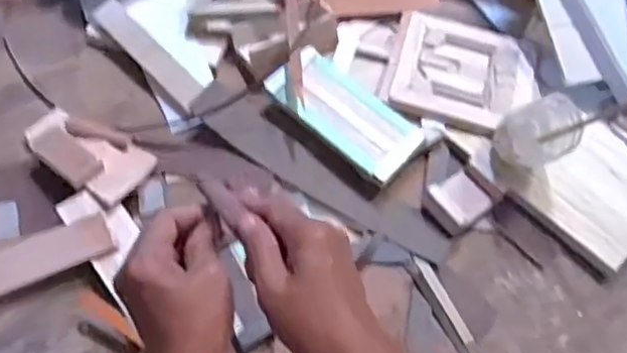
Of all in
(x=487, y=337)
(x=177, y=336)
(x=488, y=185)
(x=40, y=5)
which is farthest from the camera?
(x=40, y=5)

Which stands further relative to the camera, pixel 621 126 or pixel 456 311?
pixel 621 126

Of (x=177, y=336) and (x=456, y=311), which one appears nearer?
(x=177, y=336)

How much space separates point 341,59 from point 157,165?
242mm

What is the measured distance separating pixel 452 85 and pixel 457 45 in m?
0.063

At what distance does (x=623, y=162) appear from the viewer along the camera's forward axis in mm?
660

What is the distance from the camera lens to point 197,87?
671 millimetres

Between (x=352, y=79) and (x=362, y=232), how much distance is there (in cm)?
18.0

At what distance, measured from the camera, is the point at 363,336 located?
33.5 cm

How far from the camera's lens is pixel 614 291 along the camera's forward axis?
611 mm

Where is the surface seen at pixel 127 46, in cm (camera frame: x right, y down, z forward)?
(-21.4, -15.0, 69.9)

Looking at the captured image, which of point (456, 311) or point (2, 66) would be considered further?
point (2, 66)

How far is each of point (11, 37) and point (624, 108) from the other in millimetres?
721

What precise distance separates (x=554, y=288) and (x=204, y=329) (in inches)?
16.02

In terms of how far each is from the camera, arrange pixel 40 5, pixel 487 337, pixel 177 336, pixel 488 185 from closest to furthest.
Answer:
pixel 177 336, pixel 487 337, pixel 488 185, pixel 40 5

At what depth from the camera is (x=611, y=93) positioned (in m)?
0.696

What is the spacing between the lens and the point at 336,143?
25.44 inches

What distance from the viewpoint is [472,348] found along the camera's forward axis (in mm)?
587

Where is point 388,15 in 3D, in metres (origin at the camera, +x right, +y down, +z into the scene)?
(0.095, -0.203, 0.751)

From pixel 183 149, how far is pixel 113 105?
0.103 meters

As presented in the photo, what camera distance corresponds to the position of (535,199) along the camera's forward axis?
646 millimetres

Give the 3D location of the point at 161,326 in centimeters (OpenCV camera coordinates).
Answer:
(-8.5, 8.4, 35.2)

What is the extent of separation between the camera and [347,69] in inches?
27.53
